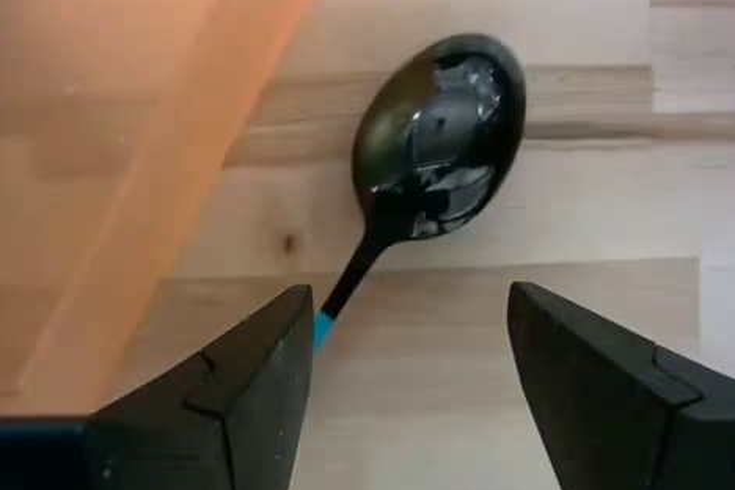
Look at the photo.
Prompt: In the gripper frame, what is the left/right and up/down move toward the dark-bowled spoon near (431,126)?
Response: right by 4mm, then up by 33mm

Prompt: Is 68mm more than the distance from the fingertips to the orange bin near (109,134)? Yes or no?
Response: no

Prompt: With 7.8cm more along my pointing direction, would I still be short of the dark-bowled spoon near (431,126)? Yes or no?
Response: no

